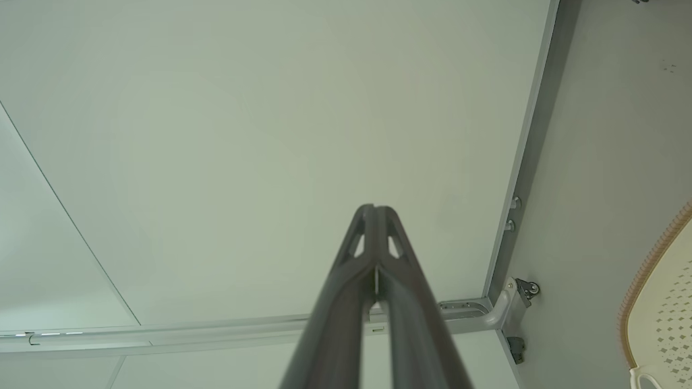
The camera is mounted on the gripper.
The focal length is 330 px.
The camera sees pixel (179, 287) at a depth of 102.0 centimeters.
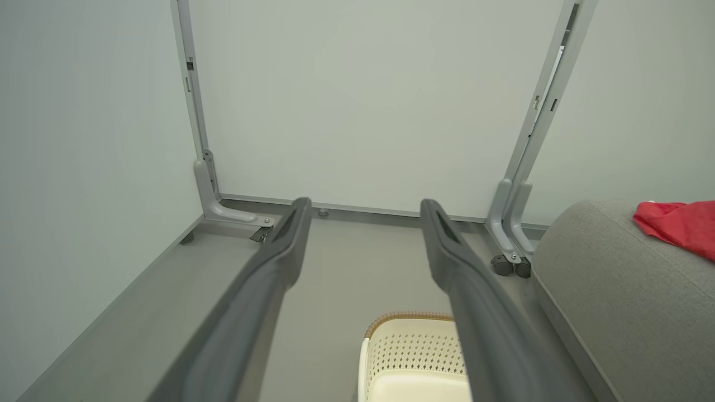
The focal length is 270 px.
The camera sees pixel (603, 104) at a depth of 75.8 centimeters.
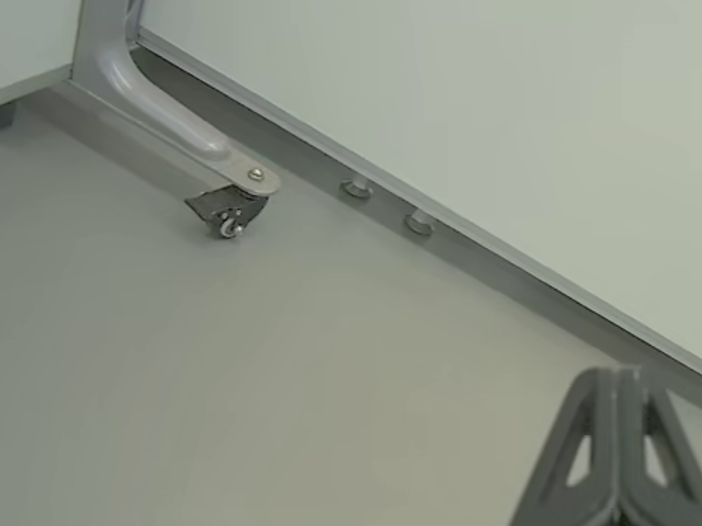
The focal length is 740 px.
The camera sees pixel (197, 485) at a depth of 62.8 centimeters.
